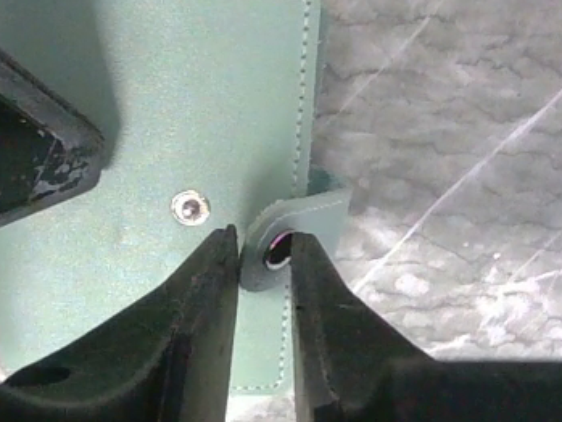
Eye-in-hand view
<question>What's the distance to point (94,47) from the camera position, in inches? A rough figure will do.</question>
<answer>6 inches.</answer>
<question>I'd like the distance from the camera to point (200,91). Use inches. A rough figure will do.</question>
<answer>6 inches.</answer>
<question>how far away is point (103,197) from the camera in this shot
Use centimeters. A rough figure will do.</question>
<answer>16 centimeters.</answer>
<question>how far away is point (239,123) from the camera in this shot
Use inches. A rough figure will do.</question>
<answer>6 inches.</answer>
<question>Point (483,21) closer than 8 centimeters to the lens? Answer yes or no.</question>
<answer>No.</answer>
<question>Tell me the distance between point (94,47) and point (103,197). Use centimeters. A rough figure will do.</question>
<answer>4 centimeters.</answer>
